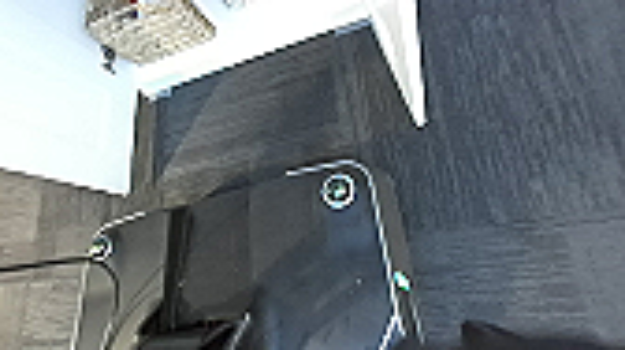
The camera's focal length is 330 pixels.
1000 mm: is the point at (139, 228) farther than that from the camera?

No.

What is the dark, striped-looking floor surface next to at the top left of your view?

The dark floor is next to a bright white surface.

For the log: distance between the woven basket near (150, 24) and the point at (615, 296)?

Around 1246 mm.

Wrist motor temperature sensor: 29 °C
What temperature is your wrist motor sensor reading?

My wrist motor temperature sensor reads 29 °C.

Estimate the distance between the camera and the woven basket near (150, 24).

Around 921 mm.

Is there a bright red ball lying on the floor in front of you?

No, there is no red ball on the floor.

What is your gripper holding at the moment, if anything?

I can't see my gripper clearly holding anything in this view.

